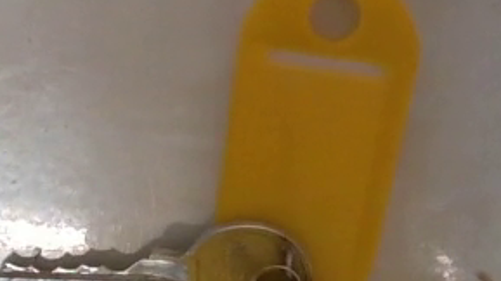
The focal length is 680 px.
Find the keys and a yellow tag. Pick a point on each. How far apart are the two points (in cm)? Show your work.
Keys: at (103, 271), depth: about 9.4 cm
Yellow tag: at (319, 106), depth: about 8.6 cm
Difference across the image: about 3.7 cm
Depth difference = 9.4 - 8.6 = 0.8 cm
Total distance = sqrt(difference across the image^2 + depth difference^2) = sqrt(3.7^2 + 0.8^2) = 3.8 cm
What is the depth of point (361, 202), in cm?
9.1
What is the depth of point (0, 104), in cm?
8.6
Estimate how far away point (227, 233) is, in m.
0.091
